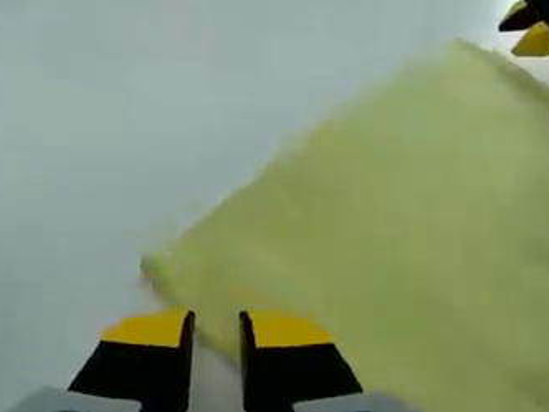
Input: Along the viewing direction, how far away is the yellow garment located at <425, 217>, in millimeters? A rough figure will do. Tell me briefly.
Output: The depth of the yellow garment located at <425, 217> is 176mm.
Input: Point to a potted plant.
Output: I can't find the potted plant in this picture.
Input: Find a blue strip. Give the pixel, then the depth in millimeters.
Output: The camera can't see the blue strip from here.
Input: Tell me the distance from the camera to the white table located at <86, 75>. Answer in millimeters. A rough figure will do. Use a full sentence.
Output: The estimated depth of the white table located at <86, 75> from the camera is 243mm.
Input: Verify: point <334, 338> has smaller depth from the camera than point <207, 100>.
Output: yes
